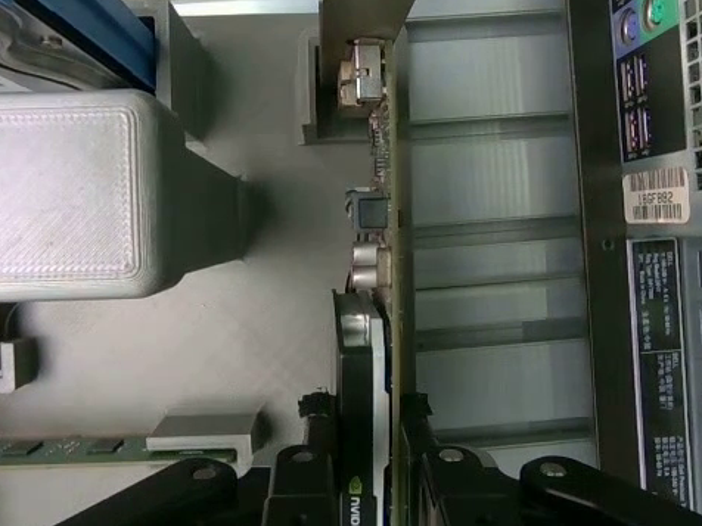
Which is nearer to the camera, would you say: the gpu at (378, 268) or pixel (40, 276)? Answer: Pixel (40, 276)
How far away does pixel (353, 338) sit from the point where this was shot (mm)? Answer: 144 mm
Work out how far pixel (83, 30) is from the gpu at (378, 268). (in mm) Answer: 90 mm
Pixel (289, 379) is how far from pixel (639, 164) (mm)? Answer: 146 mm
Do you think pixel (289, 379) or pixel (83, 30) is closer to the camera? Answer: Pixel (83, 30)
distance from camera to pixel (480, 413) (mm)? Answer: 230 mm
